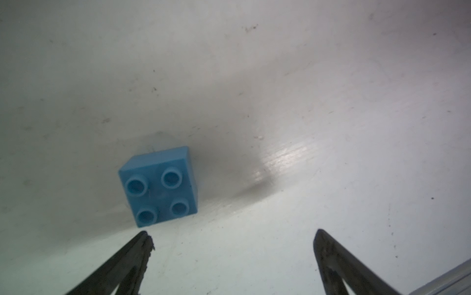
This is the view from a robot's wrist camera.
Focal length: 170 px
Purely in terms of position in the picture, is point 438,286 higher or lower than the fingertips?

lower

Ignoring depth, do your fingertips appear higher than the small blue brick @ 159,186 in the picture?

no

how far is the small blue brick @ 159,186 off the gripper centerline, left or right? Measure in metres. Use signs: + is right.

-0.036

